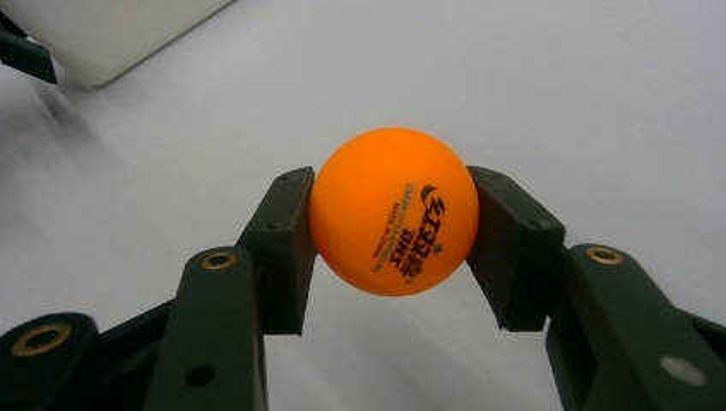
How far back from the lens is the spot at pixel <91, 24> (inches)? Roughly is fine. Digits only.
12
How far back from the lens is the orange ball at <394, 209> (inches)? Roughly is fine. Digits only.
3
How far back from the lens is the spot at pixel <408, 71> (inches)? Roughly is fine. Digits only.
10
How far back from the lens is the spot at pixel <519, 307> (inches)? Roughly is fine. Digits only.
3
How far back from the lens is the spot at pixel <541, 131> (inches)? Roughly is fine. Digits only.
8
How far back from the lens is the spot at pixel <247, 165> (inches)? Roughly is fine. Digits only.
9
